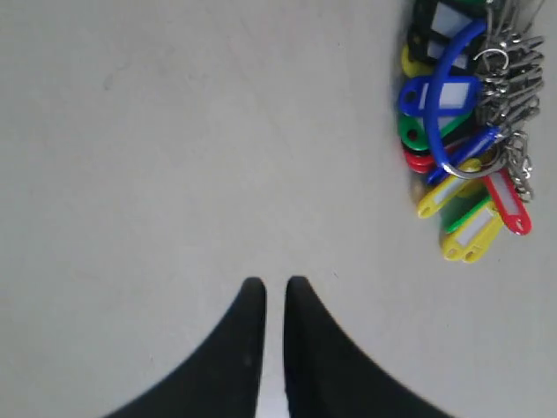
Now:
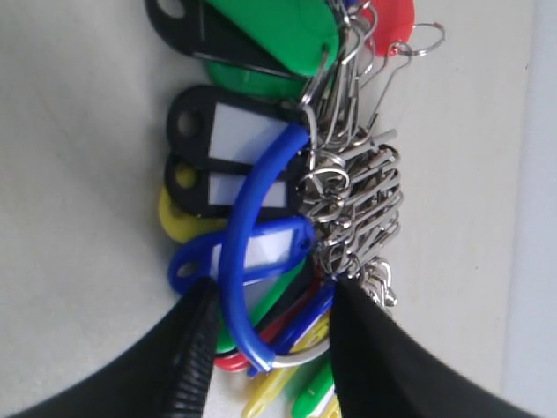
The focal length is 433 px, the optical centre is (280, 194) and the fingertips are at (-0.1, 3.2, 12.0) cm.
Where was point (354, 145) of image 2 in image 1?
[513, 42]
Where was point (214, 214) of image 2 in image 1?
[428, 63]
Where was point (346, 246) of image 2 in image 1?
[501, 111]
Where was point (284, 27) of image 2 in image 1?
out of view
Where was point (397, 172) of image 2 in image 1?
[541, 68]
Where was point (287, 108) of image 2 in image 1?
[475, 11]
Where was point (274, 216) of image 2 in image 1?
[460, 73]
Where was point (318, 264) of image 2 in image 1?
[480, 118]
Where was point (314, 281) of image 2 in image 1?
[475, 128]
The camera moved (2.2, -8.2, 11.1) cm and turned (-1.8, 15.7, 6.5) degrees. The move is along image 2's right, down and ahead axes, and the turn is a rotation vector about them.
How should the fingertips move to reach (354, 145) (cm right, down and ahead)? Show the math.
In image 1: (513, 42)
Lens distortion: small
With the camera's turn undone = (513, 42) rotated by (1.8, -15.7, -6.5) degrees = (361, 25)
Shift in y = 25 - 145 = -120 px
Pixels from centre = 25 - 194 = -169 px
Depth = (focal length × move down - pixels from centre × move ahead) / shift = (433 × (-8.2) - (-169) × 11.1) / (-120) = (-3550.6 - (-1875.9)) / (-120) = -1674.7 / (-120) = 14.0 cm
Right of the camera = (x - centre x) × depth / focal length = (354 - 280) × 14.0 / 433 = 2.4 cm
Down from the camera = (y - centre y) × depth / focal length = (145 - 194) × 14.0 / 433 = -1.6 cm
From the fingertips = (right, down, depth) - fingertips = (2.4, -1.6, 14.0) - (-0.1, 3.2, 12.0) = (2.5, -4.8, 2.0) cm
Between the fingers? no
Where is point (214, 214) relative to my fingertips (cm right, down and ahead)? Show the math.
In image 1: (428, 63)
Lens distortion: small
With the camera's turn undone = (428, 63) rotated by (1.8, -15.7, -6.5) degrees = (289, 46)
Shift in y = 46 - 214 = -168 px
Pixels from centre = 46 - 194 = -148 px
Depth = (focal length × move down - pixels from centre × move ahead) / shift = (433 × (-8.2) - (-148) × 11.1) / (-168) = (-3550.6 - (-1642.8)) / (-168) = -1907.8 / (-168) = 11.4 cm
Right of the camera = (x - centre x) × depth / focal length = (214 - 280) × 11.4 / 433 = -1.7 cm
Down from the camera = (y - centre y) × depth / focal length = (214 - 194) × 11.4 / 433 = 0.5 cm
From the fingertips = (right, down, depth) - fingertips = (-1.7, 0.5, 11.4) - (-0.1, 3.2, 12.0) = (-1.6, -2.7, -0.6) cm
Between the fingers? no
